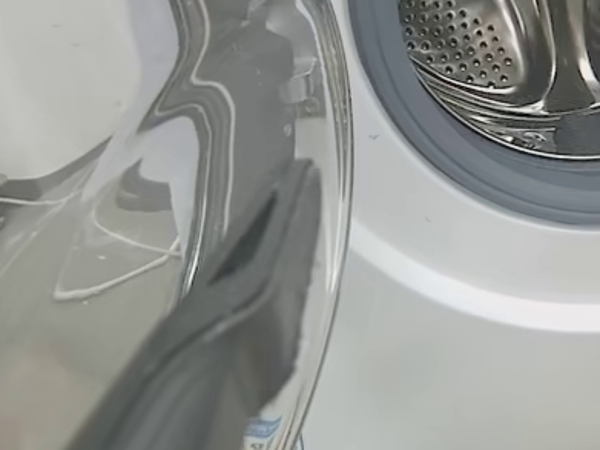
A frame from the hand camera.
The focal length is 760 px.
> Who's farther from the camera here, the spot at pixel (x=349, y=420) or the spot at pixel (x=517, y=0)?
The spot at pixel (x=517, y=0).
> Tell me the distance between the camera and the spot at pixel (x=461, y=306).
0.549 meters.
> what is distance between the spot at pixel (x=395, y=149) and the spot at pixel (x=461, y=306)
0.128 meters.
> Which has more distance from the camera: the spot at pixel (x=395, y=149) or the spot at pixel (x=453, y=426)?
The spot at pixel (x=453, y=426).
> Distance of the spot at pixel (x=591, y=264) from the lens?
0.530 meters.
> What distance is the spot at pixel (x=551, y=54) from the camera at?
0.828 meters.
